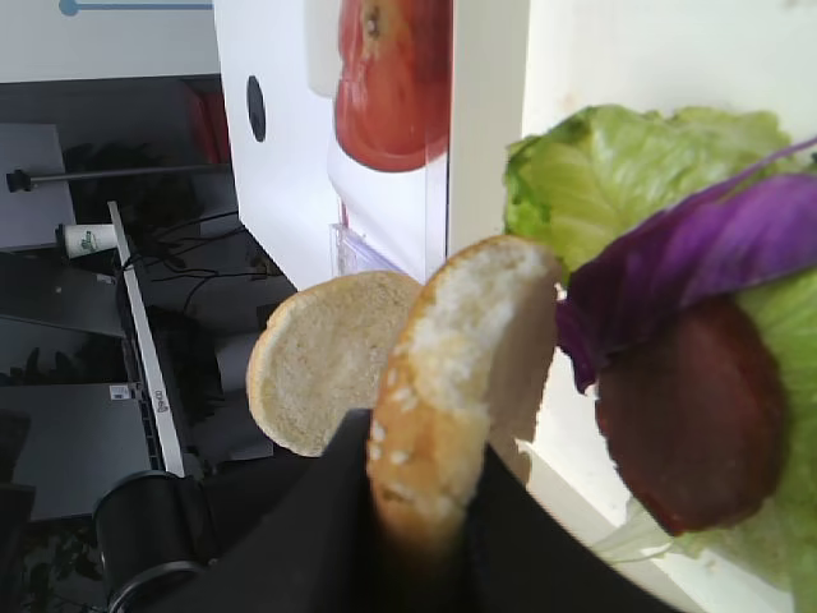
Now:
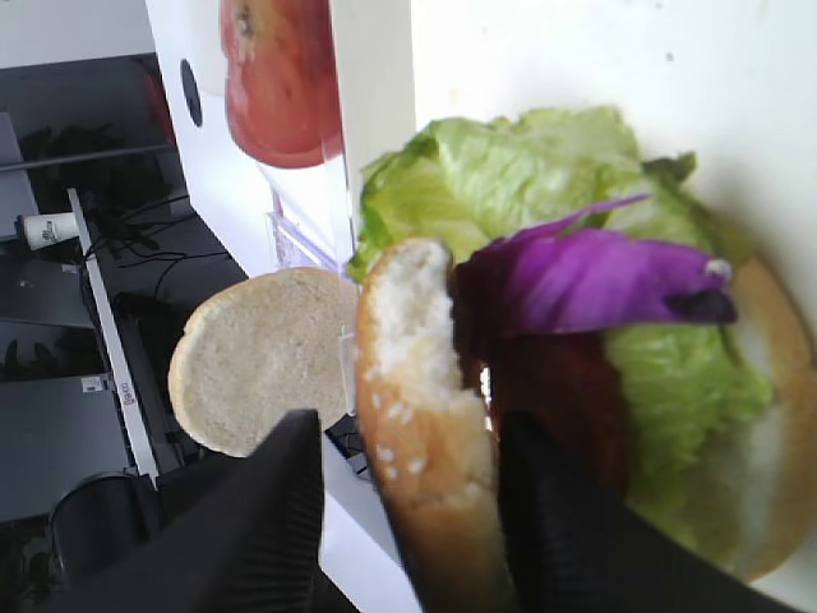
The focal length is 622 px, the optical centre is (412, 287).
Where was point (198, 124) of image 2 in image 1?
[260, 139]
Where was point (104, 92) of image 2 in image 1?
[147, 112]
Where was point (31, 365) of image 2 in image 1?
[50, 374]
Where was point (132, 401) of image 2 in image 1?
[165, 409]
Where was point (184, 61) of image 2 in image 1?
[252, 78]
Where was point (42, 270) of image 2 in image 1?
[78, 278]
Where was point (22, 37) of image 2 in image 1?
[81, 52]
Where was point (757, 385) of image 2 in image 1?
out of view
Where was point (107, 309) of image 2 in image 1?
[144, 318]
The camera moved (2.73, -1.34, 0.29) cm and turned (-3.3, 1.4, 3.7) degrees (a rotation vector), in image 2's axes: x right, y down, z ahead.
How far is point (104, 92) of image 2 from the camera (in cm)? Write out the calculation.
In image 1: (147, 112)
Lens distortion: small
Without the rotation = (147, 112) rotated by (3.3, -1.4, -3.7) degrees = (112, 89)
Shift in x = 112 - 104 = 8 px, too small to triangulate
Estimated depth ~ 251.8 cm
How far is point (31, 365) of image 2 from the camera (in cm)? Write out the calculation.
In image 1: (50, 374)
Lens distortion: small
Without the rotation = (50, 374) rotated by (3.3, -1.4, -3.7) degrees = (37, 363)
Shift in x = 37 - 31 = 6 px, too small to triangulate
Estimated depth ~ 291.5 cm
